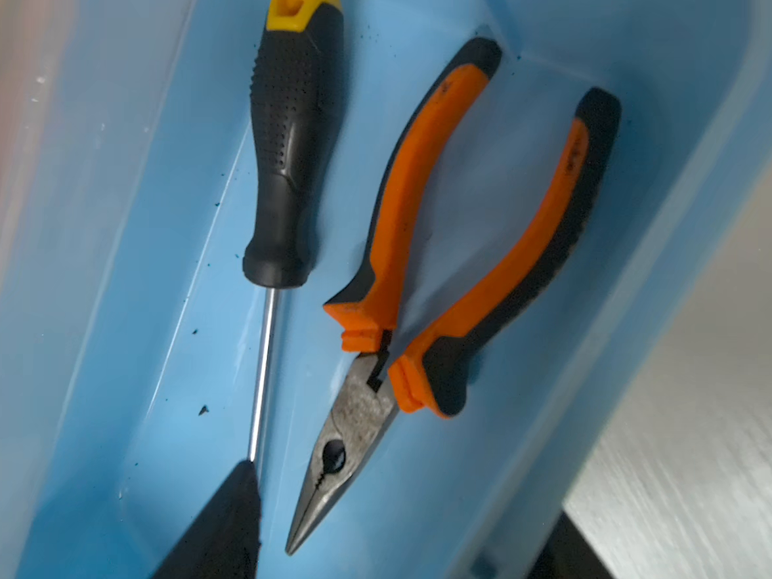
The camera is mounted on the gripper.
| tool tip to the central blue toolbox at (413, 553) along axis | 24 millimetres |
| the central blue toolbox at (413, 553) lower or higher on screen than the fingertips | lower |
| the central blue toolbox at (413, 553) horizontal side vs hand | right |
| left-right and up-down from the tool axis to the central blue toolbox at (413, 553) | right: 16 millimetres, then down: 63 millimetres |
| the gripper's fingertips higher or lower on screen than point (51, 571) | higher |
